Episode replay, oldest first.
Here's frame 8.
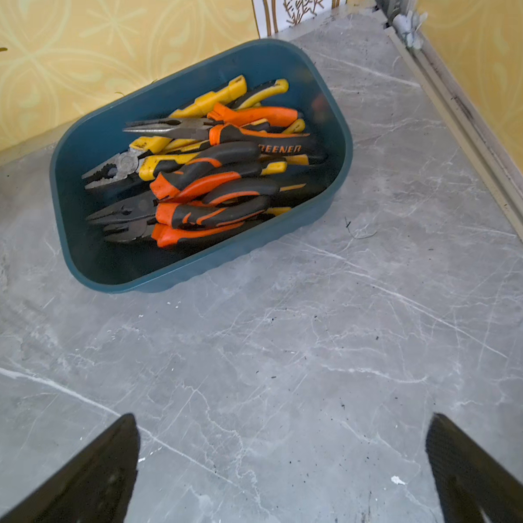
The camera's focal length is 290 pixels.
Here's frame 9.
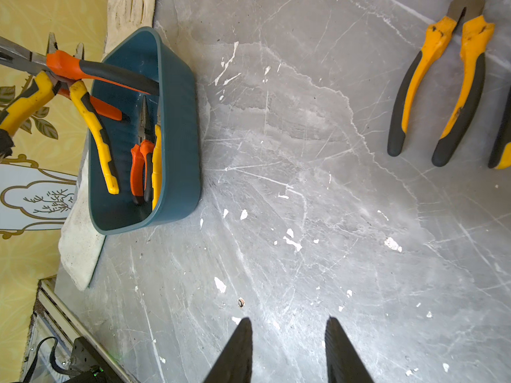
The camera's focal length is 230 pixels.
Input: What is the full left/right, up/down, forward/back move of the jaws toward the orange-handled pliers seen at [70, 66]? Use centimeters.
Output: 21.4cm left, then 10.0cm up, then 19.3cm forward.
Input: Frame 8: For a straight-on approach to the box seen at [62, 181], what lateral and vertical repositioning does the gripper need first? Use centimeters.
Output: 19.0cm left, then 3.2cm up.
